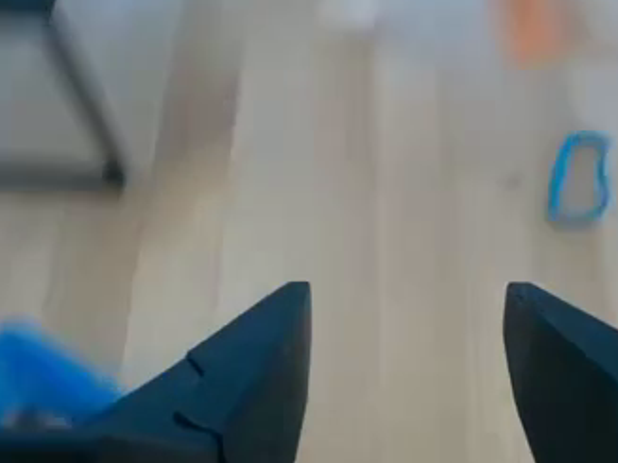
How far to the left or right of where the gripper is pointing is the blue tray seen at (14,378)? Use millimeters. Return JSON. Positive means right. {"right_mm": -174}
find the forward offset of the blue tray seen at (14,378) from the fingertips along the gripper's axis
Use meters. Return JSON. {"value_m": 0.151}
